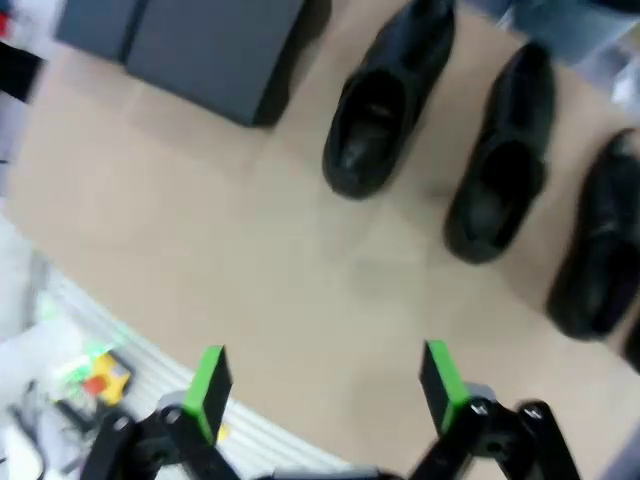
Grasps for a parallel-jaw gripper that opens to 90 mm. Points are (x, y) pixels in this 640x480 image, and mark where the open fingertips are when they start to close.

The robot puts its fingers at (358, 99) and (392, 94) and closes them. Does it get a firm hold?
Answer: No

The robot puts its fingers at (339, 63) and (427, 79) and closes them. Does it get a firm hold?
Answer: No

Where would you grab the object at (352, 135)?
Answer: [[331, 116], [418, 132]]

